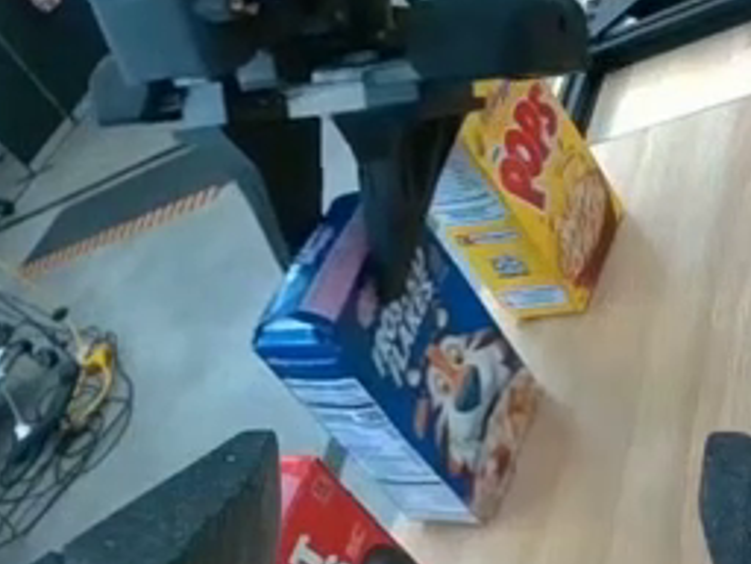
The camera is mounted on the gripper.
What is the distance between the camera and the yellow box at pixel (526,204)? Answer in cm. 41.3
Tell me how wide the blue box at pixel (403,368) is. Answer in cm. 8.0
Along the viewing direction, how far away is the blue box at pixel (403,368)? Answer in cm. 35.6
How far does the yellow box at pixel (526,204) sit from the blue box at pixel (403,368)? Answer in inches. 4.1
